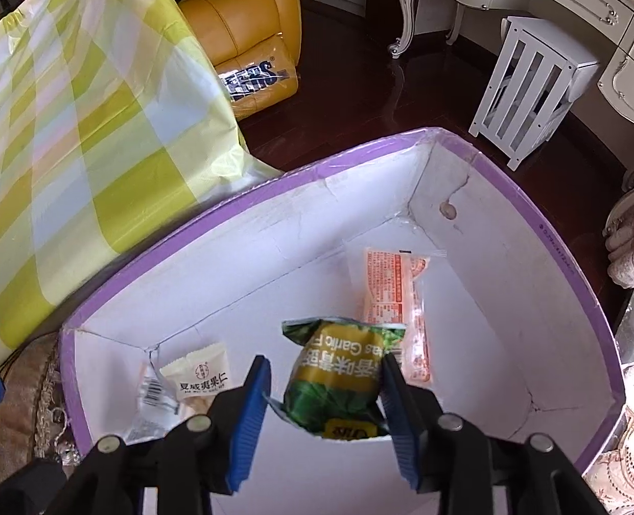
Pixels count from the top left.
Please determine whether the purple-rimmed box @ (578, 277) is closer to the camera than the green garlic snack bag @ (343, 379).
Nope

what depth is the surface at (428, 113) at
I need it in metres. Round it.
1.04 m

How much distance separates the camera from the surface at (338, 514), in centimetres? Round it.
19 cm

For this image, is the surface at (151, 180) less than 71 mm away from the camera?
Nope

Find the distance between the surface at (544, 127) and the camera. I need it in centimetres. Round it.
72 cm

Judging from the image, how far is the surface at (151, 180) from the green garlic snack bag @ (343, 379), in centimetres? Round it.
15 cm

